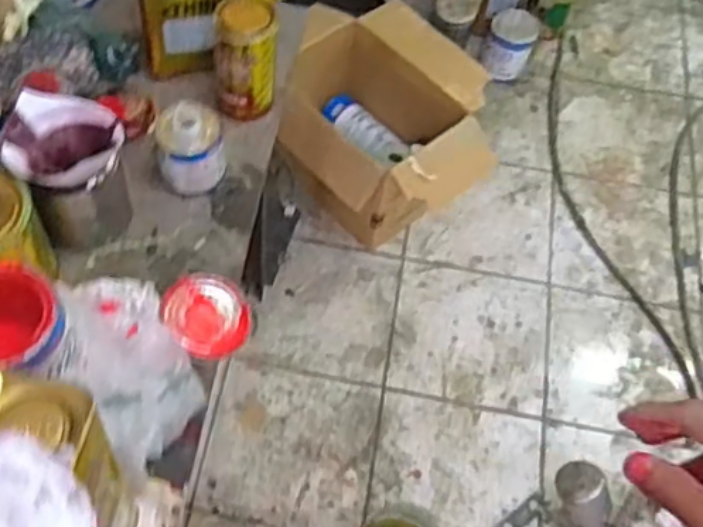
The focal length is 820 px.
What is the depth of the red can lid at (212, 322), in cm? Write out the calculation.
Edges: (161, 317), (252, 317)
Real size ≈ 9.4 cm
Size in pixels = 252 − 161 = 91 px
Distance = focal length × real size / size in pixels = 820 × 9.4 / 91 = 84.7 cm
